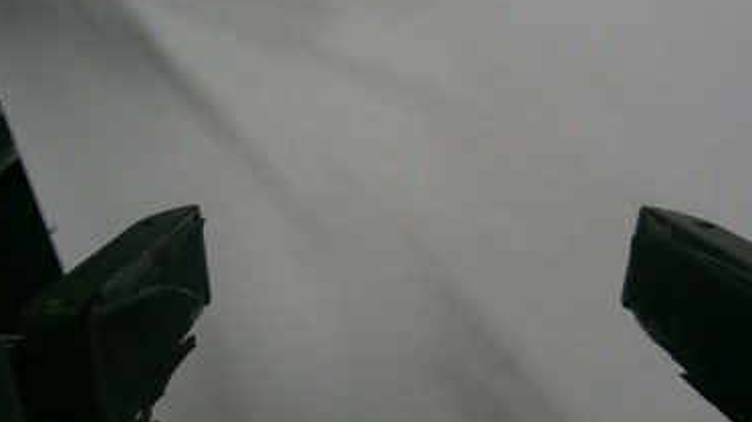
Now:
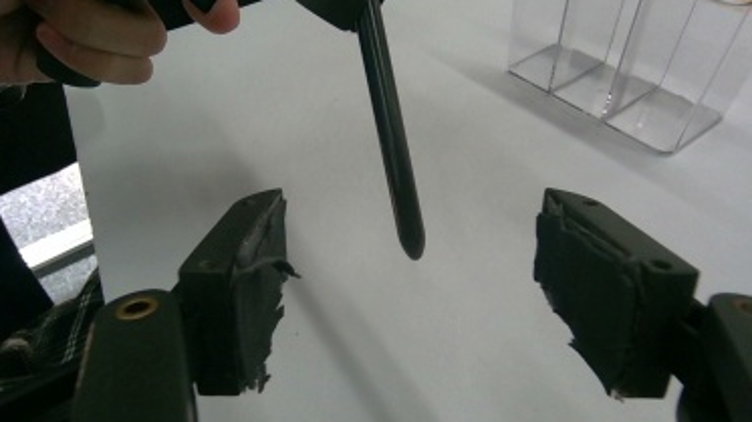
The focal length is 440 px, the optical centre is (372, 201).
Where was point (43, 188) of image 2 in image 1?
out of view
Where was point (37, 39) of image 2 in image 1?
out of view
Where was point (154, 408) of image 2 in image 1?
on the gripper
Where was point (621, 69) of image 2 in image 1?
out of view
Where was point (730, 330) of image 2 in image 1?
on the gripper
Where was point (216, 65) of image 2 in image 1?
out of view
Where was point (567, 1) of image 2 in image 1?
out of view
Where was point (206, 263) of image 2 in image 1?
on the gripper
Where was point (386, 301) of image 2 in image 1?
[259, 59]
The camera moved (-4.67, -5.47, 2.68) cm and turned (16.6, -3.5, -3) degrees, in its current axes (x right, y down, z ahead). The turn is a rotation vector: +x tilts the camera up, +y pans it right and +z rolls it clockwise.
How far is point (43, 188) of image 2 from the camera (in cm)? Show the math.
Same point in image 1: out of view, so can't triangulate
Depth ≈ 148.6 cm
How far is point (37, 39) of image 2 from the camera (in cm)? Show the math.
Same point in image 1: out of view, so can't triangulate
Depth ≈ 17.7 cm
